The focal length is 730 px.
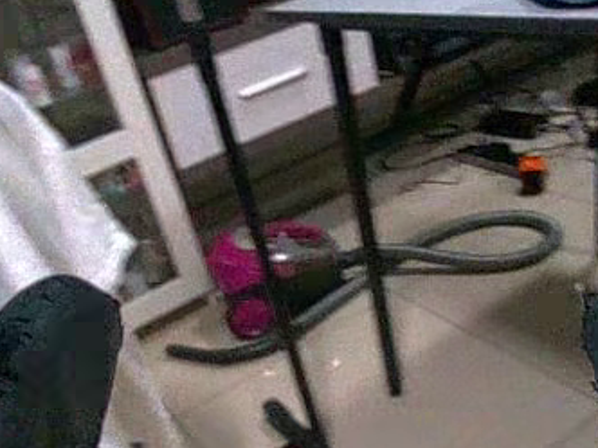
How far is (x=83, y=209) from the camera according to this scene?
0.725m

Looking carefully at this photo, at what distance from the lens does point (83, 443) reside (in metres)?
0.087

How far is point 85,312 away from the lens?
95mm

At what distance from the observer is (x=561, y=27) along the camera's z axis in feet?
2.100

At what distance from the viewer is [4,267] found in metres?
0.682

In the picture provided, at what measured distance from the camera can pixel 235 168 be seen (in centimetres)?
98.9

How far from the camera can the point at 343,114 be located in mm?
1083
